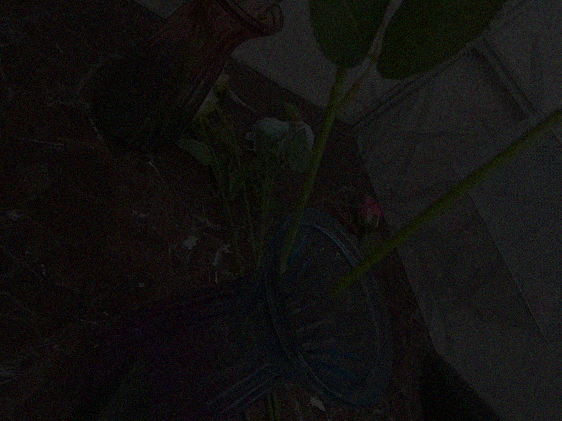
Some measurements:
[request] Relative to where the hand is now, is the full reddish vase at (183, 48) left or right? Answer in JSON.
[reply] {"value": "left"}
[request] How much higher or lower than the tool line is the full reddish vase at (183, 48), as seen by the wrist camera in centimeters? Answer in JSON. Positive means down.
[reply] {"down_cm": -2.2}
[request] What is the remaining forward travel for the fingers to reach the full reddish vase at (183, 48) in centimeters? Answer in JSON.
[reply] {"value_cm": 30.8}
